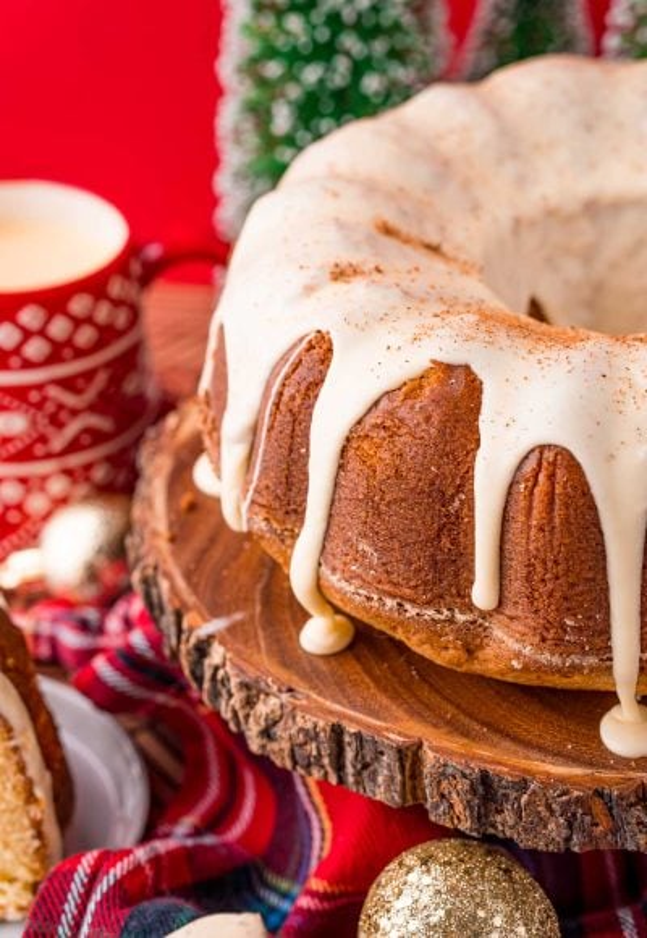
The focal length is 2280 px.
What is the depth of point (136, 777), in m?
0.678
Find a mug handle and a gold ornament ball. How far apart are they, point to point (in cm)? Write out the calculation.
Mug handle: at (173, 257), depth: about 79.1 cm
Gold ornament ball: at (456, 896), depth: about 58.2 cm
Gap in the image plane: about 20.2 cm
Depth gap = 79.1 - 58.2 = 20.9 cm
Distance = sqrt(gap in the image plane^2 + depth gap^2) = sqrt(20.2^2 + 20.9^2) = 29.1 cm
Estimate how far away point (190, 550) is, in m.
0.679
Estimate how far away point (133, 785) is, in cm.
67.5
